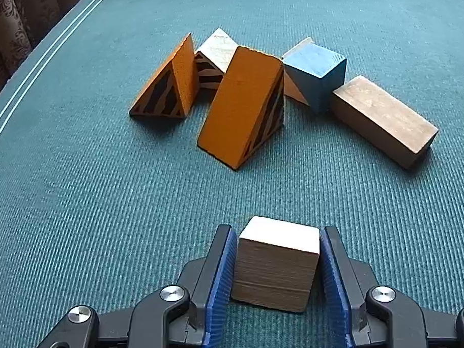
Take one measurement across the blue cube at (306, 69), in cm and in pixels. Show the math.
Physical span: about 3.6 cm
Endpoints: (284, 56), (337, 88)
Apparent span = sqrt((337 - 284)^2 + (88 - 56)^2) = 62 px
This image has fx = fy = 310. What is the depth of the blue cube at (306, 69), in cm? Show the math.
Distance from the camera = focal length * physical span / apparent span = 310 * 3.6 / 62 = 18.0 cm
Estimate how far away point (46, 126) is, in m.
0.184
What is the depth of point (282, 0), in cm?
29.4
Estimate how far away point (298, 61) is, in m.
0.172
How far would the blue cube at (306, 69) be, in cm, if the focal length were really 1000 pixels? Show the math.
Distance from the camera = focal length * physical span / apparent span = 1000 * 3.6 / 62 = 58.1 cm
